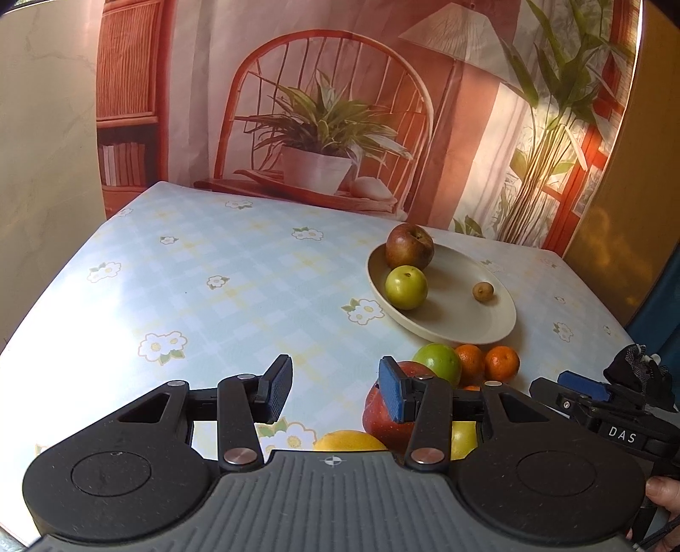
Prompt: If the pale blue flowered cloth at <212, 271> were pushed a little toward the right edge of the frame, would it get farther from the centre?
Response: No.

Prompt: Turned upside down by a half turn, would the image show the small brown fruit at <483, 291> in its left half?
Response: Yes.

